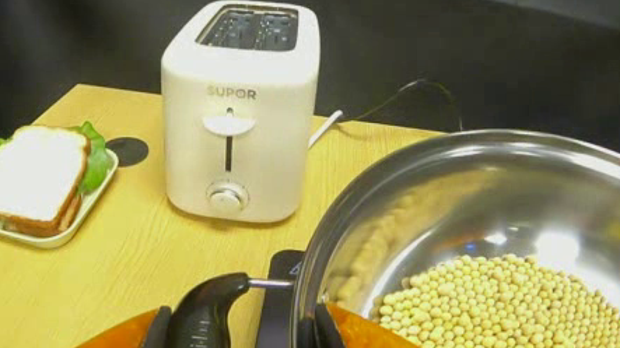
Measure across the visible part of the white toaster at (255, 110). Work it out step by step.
Actual span ≈ 12.7 cm
Opposite edges: (163, 101), (313, 117)
Span in the image = √((313 - 163)² + (117 - 101)²) = 151 px
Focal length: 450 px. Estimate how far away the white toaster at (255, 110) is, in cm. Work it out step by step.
Depth = focal length · actual span / span in the image = 450 · 12.7 / 151 = 37.8 cm
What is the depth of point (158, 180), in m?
0.508
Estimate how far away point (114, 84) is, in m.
0.731
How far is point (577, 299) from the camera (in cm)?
17.9
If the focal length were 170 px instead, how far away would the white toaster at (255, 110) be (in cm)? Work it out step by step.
Depth = focal length · actual span / span in the image = 170 · 12.7 / 151 = 14.3 cm
